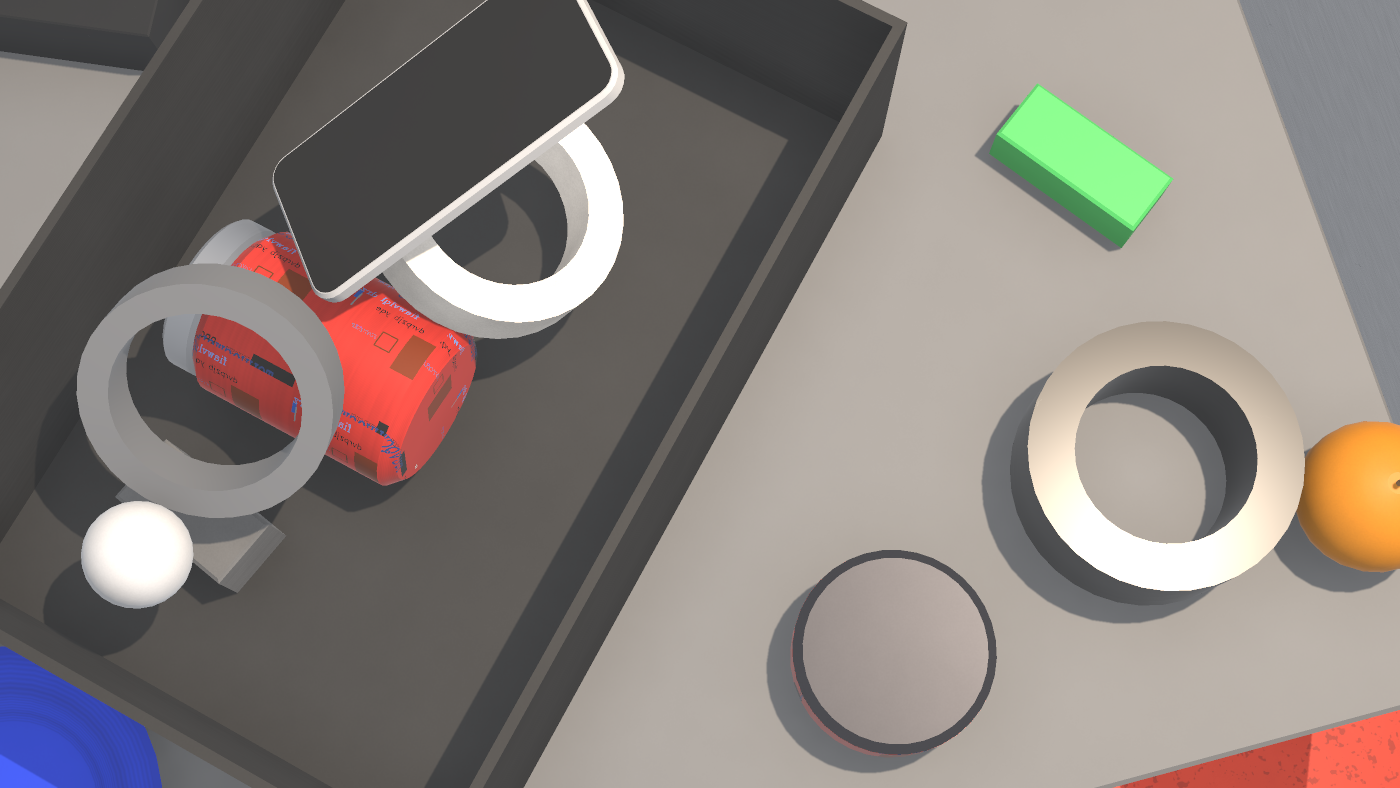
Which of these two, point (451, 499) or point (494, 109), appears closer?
point (494, 109)

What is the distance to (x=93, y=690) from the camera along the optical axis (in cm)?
65.5

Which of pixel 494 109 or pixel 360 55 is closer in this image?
pixel 494 109

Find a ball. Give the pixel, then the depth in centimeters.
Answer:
(137, 554), 69.4 centimeters

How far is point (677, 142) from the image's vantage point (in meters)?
0.828

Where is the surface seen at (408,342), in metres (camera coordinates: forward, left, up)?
(0.730, 0.119, 0.021)

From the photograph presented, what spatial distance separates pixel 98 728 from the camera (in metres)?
0.760

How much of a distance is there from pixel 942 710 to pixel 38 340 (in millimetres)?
401

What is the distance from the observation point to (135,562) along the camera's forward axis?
0.693 metres

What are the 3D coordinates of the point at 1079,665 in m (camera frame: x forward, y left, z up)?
(0.771, -0.164, -0.117)

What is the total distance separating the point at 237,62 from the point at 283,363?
143mm

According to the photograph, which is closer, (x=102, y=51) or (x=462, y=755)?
(x=462, y=755)

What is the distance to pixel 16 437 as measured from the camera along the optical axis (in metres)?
0.754

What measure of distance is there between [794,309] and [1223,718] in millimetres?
258

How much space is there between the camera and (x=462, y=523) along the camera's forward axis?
78.7 centimetres

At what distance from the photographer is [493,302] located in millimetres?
729

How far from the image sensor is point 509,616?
777 millimetres

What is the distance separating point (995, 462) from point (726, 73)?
221 millimetres
